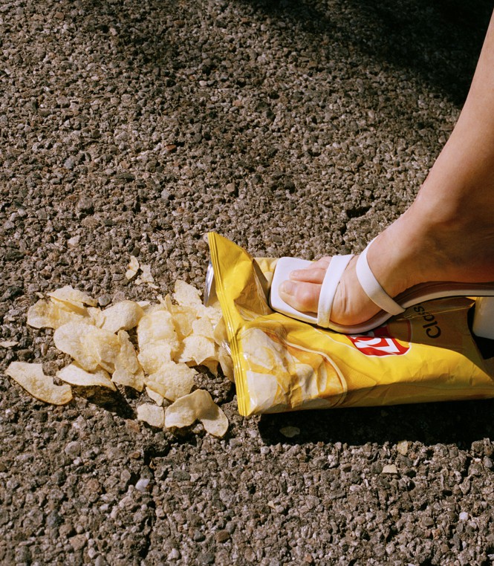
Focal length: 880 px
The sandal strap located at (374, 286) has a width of 0.015 meters.
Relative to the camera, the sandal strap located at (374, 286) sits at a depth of 0.836 meters.
